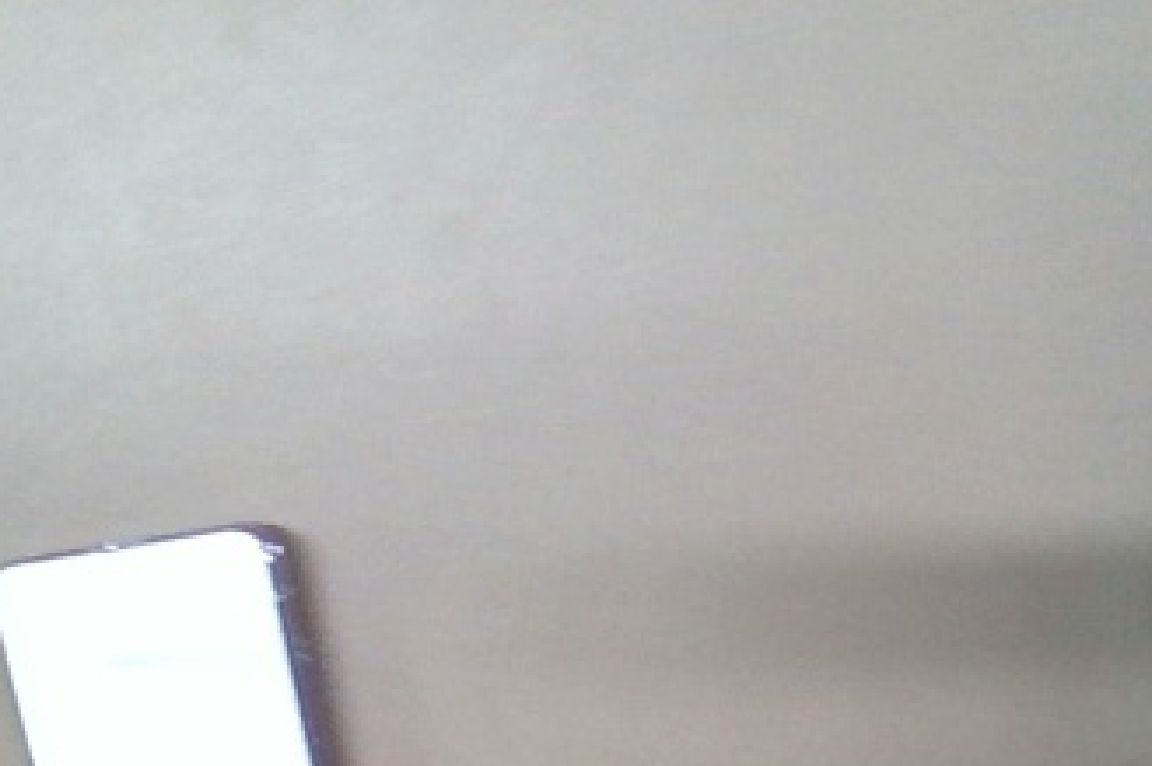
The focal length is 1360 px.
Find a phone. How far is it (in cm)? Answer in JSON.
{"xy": [162, 697], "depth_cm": 35.2}
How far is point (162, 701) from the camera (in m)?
0.352
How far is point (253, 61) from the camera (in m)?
0.324
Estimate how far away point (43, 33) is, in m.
0.328
